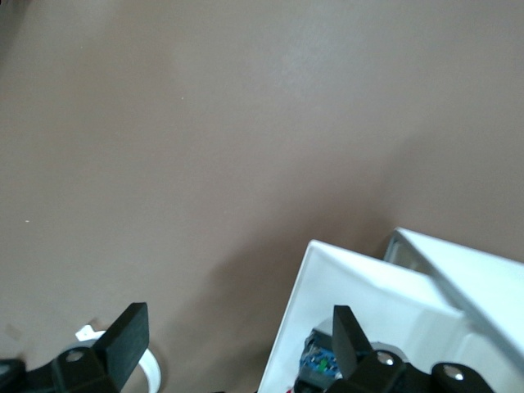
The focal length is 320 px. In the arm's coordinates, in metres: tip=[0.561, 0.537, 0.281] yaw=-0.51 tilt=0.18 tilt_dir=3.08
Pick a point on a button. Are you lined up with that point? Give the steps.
Button: pixel (319, 360)
Going straight down, the gripper lands at: (286, 201)
Offset right in the picture: about 0.044 m
Offset up in the picture: about -0.112 m
Picture right, in the arm's axes = (cos(yaw), sin(yaw)) = (cos(-0.51), sin(-0.51)) = (0.873, -0.488)
Picture up, in the arm's axes = (-sin(yaw), cos(yaw)) = (0.488, 0.873)
Move = offset right * picture right + offset up * picture up = 0.044 * (0.873, -0.488) + (-0.112) * (0.488, 0.873) = (-0.016, -0.119) m
Goal = tip + move = (0.561, 0.537) + (-0.016, -0.119) = (0.545, 0.418) m
Length of the move = sqrt((-0.016)^2 + (-0.119)^2) = 0.120 m
Lined up (within 0.02 m)? 0.120 >= 0.02, so no
